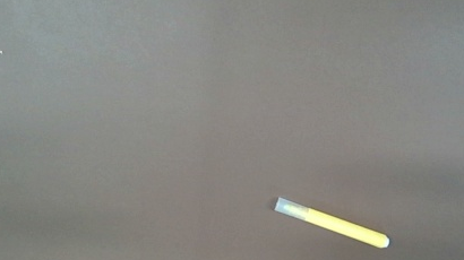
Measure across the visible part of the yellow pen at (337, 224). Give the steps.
Actual size ≈ 13.6 cm
Edges: (274, 202), (389, 243)
Size in pixels = √((389 − 274)² + (243 − 202)²) = 122 px
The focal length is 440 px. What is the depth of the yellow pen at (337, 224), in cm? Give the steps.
Depth = focal length × actual size / size in pixels = 440 × 13.6 / 122 = 49.0 cm
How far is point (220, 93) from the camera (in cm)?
45.8
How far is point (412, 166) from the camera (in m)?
0.472
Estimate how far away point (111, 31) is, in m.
0.444
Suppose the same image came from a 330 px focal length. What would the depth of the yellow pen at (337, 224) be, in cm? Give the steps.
Depth = focal length × actual size / size in pixels = 330 × 13.6 / 122 = 36.8 cm
